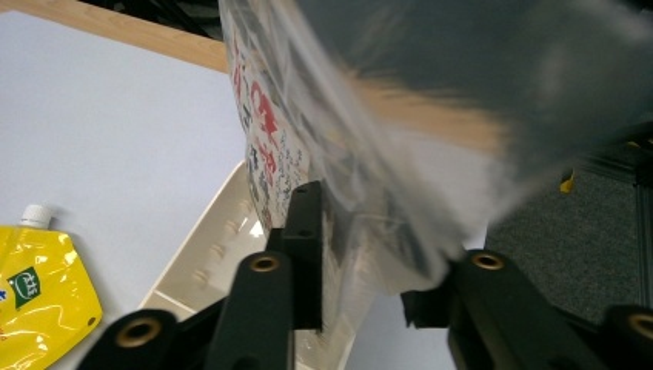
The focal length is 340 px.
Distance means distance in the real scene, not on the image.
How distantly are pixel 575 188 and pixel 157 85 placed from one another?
4.125 feet

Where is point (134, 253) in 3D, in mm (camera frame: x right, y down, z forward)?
(-176, 63, 306)

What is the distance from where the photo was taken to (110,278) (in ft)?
0.963

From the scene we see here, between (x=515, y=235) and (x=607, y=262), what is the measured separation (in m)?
0.261

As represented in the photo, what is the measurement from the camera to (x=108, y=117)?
1.287ft

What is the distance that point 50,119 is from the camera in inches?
15.37

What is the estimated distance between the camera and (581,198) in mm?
1089

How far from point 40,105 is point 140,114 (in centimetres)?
12.6

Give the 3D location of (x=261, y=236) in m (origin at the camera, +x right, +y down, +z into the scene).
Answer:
(-0.061, 0.048, 0.313)

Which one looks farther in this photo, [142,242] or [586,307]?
[586,307]

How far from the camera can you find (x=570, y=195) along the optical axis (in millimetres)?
1096

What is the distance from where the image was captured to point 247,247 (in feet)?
1.011

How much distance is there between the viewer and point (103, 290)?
0.288 metres

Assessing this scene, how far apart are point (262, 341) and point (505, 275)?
4.8 cm

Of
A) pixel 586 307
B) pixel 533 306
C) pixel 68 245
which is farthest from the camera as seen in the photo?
pixel 586 307

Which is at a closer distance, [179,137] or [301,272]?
[301,272]

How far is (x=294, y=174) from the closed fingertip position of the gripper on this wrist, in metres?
0.031

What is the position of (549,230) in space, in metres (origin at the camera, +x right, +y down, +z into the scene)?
(0.688, 0.141, 1.027)

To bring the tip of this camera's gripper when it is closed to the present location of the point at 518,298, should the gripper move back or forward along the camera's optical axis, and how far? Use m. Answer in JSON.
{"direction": "back", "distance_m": 0.053}

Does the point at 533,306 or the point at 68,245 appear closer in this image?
the point at 533,306

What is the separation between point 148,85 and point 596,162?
1358 millimetres

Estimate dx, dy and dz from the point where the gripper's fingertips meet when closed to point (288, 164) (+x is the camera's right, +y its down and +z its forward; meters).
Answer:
(-0.023, -0.015, 0.017)

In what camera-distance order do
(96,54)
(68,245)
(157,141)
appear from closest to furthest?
(68,245), (157,141), (96,54)

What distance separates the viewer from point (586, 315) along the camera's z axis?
895 mm

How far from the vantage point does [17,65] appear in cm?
43.8

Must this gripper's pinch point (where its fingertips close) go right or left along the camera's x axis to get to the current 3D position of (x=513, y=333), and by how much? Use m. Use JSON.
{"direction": "right", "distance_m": 0.020}

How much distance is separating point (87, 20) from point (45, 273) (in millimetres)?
421
